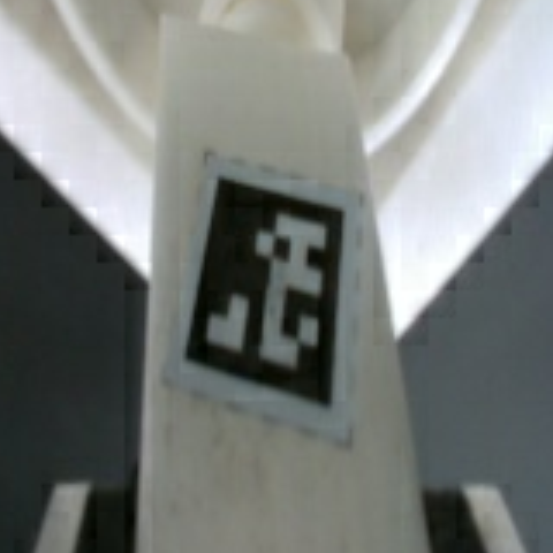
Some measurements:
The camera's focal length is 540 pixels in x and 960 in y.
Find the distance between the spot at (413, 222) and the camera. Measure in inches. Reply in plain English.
The z-distance from the camera to the spot at (413, 222) is 5.0 inches.
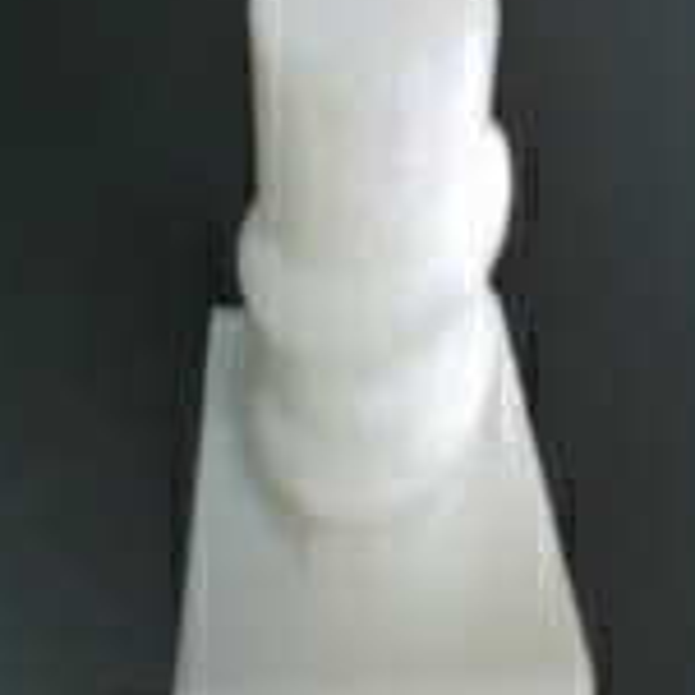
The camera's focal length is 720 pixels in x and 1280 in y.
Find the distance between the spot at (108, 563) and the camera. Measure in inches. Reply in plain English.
The z-distance from the camera to the spot at (108, 563) is 4.9 inches.
